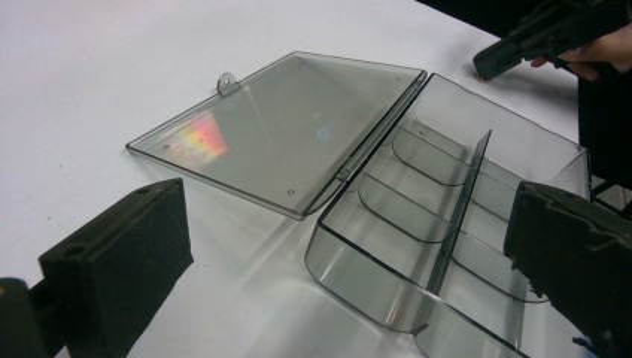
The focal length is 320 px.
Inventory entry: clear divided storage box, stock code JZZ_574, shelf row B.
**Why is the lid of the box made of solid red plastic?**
The lid isn't solid red; it's see-through with a smoky grey tint.

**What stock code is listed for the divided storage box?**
JZZ_574

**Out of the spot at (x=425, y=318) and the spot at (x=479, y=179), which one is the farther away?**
The spot at (x=479, y=179)

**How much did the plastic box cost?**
Can't tell from the photo

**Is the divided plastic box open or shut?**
Open

